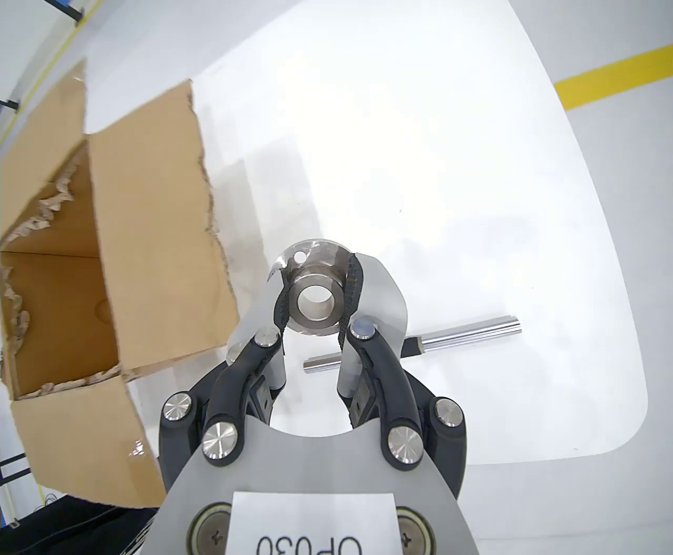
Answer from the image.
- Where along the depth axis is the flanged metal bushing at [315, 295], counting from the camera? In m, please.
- ~0.117 metres
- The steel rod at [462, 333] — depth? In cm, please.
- ~24.5 centimetres
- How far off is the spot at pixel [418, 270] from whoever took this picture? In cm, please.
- ~26.6 centimetres
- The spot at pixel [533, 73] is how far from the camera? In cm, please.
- ~22.8 centimetres
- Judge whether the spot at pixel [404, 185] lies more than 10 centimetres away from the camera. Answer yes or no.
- yes
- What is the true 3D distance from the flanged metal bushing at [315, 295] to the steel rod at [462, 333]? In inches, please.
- ~7.9 inches
